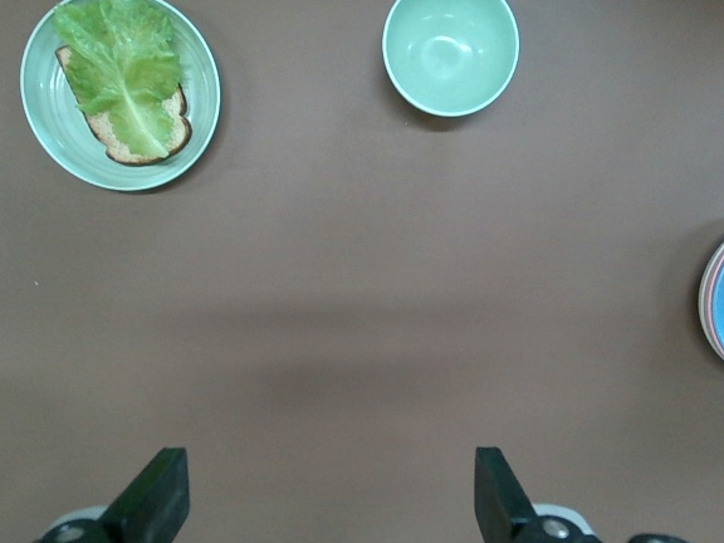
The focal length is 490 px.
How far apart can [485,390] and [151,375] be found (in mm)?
392

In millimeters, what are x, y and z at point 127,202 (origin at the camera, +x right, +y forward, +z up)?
(-258, 535, 76)

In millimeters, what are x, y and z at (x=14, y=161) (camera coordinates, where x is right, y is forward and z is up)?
(-377, 525, 119)

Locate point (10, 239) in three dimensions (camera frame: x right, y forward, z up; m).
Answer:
(-0.389, 0.536, 0.036)

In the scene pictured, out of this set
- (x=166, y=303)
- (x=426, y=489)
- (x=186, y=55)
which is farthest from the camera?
(x=426, y=489)

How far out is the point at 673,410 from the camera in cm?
59.1

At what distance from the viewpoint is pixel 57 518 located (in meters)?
0.582

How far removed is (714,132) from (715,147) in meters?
0.017

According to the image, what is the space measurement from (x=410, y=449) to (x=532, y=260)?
0.267 meters

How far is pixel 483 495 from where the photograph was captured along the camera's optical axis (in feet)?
0.453

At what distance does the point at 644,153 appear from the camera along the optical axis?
54.8cm

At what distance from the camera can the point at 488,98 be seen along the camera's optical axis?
19.56 inches

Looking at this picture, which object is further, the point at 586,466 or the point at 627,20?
the point at 586,466

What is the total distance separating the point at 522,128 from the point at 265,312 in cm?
35.4

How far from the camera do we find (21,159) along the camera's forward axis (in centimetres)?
52.5

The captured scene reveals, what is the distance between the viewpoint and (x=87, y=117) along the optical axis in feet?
1.646

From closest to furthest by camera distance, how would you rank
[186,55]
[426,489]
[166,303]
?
[186,55]
[166,303]
[426,489]

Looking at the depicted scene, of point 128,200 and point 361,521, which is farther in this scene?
point 361,521

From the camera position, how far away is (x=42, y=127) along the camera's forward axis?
50.3 centimetres

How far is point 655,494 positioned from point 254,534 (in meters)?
0.504

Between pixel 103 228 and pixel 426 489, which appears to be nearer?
pixel 103 228

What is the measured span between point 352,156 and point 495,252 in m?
0.195

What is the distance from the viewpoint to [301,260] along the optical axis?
55.0cm
